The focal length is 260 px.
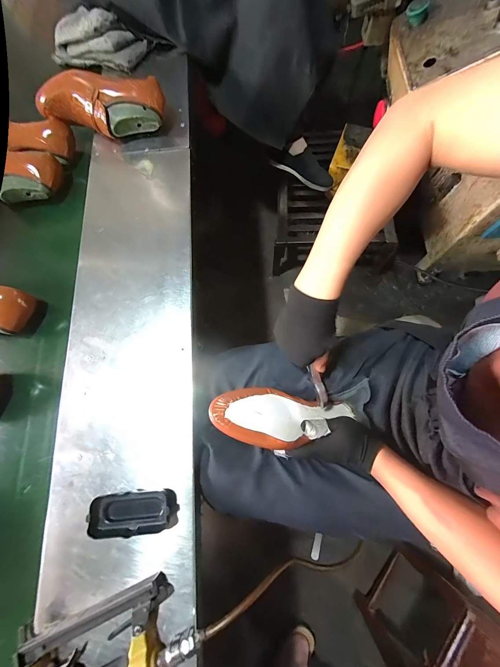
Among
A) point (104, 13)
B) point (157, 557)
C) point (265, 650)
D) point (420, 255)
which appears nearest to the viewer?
point (157, 557)

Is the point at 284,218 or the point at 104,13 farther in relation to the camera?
the point at 284,218

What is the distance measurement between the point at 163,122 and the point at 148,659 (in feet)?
2.942

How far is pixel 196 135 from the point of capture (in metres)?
0.961

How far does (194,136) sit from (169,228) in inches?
26.18

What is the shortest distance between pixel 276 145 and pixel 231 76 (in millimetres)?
205

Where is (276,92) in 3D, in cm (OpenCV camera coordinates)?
(7.5, -67.9, 74.2)

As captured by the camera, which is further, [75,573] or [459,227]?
[459,227]

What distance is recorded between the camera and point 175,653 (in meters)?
0.321

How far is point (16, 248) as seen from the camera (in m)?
0.579

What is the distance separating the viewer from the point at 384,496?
0.396 metres

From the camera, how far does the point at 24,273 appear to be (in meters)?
0.563

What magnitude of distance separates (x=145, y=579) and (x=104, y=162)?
776 mm

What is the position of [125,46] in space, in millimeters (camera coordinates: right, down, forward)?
(-303, -701, 643)

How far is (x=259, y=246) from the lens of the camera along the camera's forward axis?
122.4cm

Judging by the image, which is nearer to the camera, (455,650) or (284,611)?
(455,650)

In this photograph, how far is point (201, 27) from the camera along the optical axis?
635 millimetres

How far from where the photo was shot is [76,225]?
0.623 meters

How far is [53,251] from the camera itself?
0.597 metres

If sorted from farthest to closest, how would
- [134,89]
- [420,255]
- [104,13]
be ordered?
[420,255] > [104,13] > [134,89]

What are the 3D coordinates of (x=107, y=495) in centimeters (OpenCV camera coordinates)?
(-20.9, 23.8, 38.6)

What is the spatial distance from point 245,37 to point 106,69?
1.193 feet

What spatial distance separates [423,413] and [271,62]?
89.8 cm
